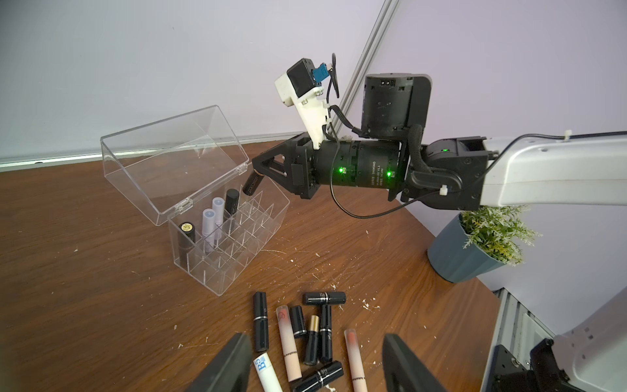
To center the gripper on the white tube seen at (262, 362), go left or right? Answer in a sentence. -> In the photo, the white tube seen at (262, 362) is found to the left of the gripper.
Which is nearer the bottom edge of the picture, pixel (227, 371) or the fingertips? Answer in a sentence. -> Pixel (227, 371) is nearer the bottom of the picture than the fingertips.
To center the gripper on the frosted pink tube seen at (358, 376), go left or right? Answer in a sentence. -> In the photo, the frosted pink tube seen at (358, 376) is found to the right of the gripper.
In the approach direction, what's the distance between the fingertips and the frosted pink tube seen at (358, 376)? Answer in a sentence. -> Looking down the gripper's axis, the fingertips are behind the frosted pink tube seen at (358, 376) by 12.0 cm.
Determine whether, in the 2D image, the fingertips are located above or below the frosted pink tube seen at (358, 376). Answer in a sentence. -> The fingertips appear above the frosted pink tube seen at (358, 376) in the 2D image.
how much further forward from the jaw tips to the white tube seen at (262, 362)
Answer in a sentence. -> Along the gripper's pointing direction, the white tube seen at (262, 362) lies ahead of the fingertips by 10.9 cm.
